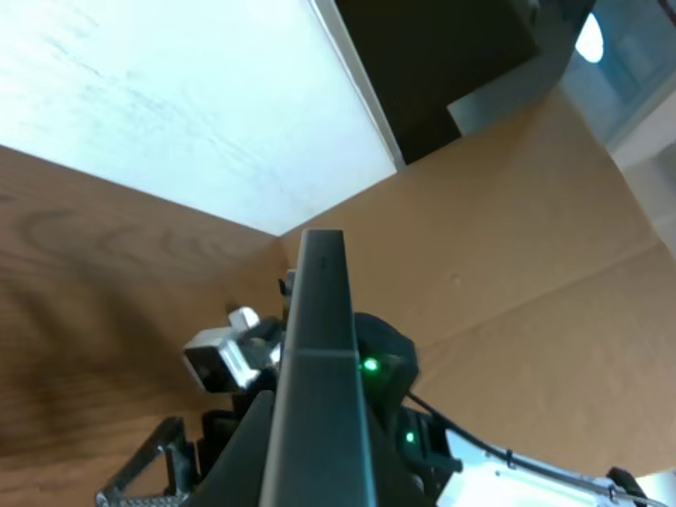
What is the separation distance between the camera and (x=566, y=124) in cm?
102.4

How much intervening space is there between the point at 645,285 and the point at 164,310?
92.5 centimetres

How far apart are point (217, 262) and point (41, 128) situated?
39.6cm

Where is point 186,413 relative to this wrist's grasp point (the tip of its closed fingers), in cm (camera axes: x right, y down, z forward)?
(-18.1, 16.3, 45.7)

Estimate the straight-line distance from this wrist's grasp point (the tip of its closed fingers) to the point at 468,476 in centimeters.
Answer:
34.1

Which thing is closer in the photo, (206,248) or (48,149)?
(48,149)

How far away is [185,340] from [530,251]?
2.491 feet

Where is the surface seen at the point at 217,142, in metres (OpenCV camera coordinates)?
(-0.175, -0.160, 0.653)

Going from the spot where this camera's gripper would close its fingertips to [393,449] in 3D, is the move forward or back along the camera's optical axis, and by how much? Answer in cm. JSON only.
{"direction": "back", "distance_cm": 2.6}

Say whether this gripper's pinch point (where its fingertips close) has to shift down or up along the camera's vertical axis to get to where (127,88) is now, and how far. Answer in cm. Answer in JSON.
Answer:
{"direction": "up", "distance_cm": 21.1}

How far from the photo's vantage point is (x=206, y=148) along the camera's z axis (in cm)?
65.7

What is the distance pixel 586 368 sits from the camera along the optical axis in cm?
96.9

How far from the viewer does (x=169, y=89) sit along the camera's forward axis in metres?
0.506

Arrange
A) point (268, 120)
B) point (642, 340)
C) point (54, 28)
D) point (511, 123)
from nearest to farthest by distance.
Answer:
point (54, 28), point (268, 120), point (642, 340), point (511, 123)

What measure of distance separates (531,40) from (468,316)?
2.025 ft

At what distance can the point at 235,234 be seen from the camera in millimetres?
964

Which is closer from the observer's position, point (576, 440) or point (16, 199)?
point (16, 199)

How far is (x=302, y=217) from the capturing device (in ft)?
3.773

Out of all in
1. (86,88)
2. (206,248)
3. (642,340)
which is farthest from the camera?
(642,340)

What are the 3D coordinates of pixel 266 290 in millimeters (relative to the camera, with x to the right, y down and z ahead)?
(-156, 81, 984)

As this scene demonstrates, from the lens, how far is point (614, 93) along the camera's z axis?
315.2 cm

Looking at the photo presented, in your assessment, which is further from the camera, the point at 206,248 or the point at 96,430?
the point at 206,248

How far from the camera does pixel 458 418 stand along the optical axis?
3.383 feet

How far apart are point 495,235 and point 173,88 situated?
0.777m

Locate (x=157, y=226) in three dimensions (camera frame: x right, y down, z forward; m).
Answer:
(-0.278, -0.042, 0.685)

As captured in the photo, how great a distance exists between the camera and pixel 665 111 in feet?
7.141

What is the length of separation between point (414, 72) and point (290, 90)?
14.60 inches
